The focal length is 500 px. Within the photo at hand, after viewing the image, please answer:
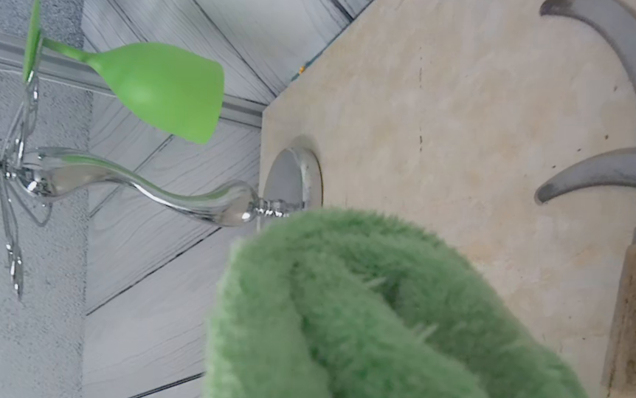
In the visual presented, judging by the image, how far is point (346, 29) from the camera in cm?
55.4

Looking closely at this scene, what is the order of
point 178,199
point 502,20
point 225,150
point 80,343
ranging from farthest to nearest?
point 225,150 > point 80,343 > point 178,199 > point 502,20

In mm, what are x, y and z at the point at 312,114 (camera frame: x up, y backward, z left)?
(86, -606, 4)

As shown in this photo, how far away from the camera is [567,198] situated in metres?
0.272

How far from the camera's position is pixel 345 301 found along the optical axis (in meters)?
0.072

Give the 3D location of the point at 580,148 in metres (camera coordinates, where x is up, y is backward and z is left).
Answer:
(0.025, -0.273, -0.146)

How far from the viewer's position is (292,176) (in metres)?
0.590

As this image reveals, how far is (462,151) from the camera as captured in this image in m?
0.359

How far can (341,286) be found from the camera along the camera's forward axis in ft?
0.244

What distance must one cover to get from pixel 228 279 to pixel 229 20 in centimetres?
56.3

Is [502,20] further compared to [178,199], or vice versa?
[178,199]

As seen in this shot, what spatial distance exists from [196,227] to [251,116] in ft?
0.578

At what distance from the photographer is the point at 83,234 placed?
2.275 feet

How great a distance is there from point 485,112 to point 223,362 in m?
0.317

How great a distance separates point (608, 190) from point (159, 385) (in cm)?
63.1

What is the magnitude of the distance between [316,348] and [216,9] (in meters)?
0.568

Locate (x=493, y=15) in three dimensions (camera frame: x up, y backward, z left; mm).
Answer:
(113, -353, -121)

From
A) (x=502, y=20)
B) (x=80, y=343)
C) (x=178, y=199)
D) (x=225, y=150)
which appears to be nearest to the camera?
(x=502, y=20)

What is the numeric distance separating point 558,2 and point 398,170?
169 millimetres

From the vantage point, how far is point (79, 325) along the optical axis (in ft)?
2.197

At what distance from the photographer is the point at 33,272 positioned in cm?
66.1

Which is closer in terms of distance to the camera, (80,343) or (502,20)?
(502,20)
